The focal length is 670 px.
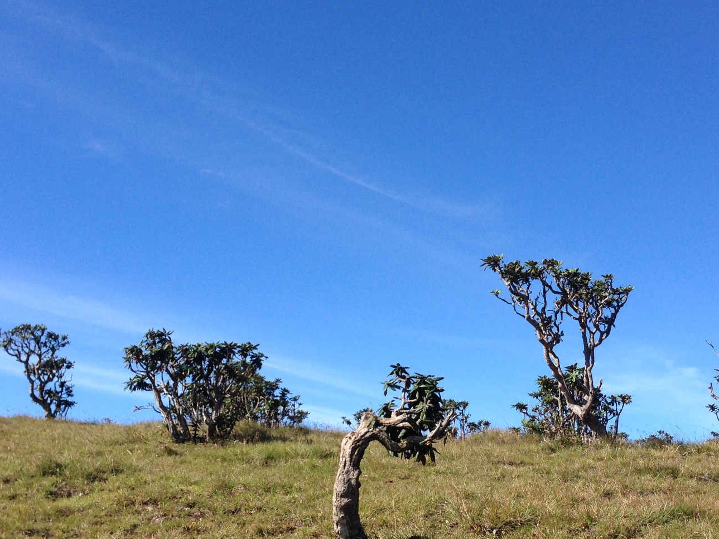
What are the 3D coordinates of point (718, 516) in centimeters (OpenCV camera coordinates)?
(633, 436, 1115)

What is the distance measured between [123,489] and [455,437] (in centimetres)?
1117

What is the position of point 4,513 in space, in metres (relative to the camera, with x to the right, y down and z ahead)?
(-6.95, 4.85, 13.37)

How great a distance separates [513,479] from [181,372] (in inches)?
429

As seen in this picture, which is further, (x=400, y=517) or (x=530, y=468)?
(x=530, y=468)

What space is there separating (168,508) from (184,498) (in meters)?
0.53

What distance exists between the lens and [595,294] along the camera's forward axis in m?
21.6

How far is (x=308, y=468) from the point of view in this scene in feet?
51.6

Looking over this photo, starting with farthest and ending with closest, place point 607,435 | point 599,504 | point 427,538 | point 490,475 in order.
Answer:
point 607,435 → point 490,475 → point 599,504 → point 427,538

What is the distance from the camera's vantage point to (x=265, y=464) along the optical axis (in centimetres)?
1657

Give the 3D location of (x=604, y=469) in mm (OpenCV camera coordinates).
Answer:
(5769, 4725, 15137)

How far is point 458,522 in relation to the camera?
450 inches

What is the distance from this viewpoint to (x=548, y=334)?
22257mm

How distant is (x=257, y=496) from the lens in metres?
13.7

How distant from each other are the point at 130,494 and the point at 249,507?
9.17 ft

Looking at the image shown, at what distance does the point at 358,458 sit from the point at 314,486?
3.78 metres

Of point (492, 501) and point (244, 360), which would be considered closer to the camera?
point (492, 501)

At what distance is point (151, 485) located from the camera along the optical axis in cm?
1455

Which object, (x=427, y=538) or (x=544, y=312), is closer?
(x=427, y=538)

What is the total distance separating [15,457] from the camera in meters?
17.1

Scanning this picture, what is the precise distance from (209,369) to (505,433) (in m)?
9.57

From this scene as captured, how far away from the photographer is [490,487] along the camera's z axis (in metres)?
13.5

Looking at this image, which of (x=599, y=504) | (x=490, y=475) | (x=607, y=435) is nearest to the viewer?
(x=599, y=504)
